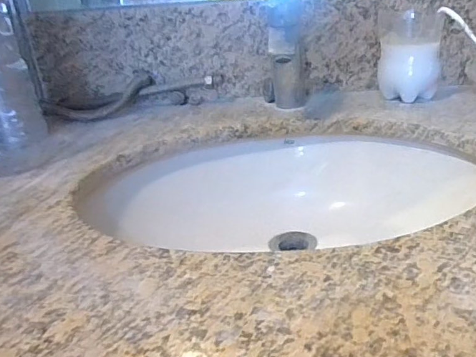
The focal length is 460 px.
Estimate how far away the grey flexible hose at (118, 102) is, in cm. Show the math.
Edges: (44, 113), (215, 76)
Physical span ≈ 28.3 cm
Span in the image = sqrt((215 - 44)^2 + (113 - 76)^2) = 175 px
Distance from the camera = focal length * physical span / span in the image = 460 * 28.3 / 175 = 74.4 cm
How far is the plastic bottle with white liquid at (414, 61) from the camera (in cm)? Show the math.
Edges: (410, 8), (410, 104)
Physical span ≈ 14.7 cm
Span in the image = 104 - 8 = 96 px
Distance from the camera = focal length * physical span / span in the image = 460 * 14.7 / 96 = 70.4 cm
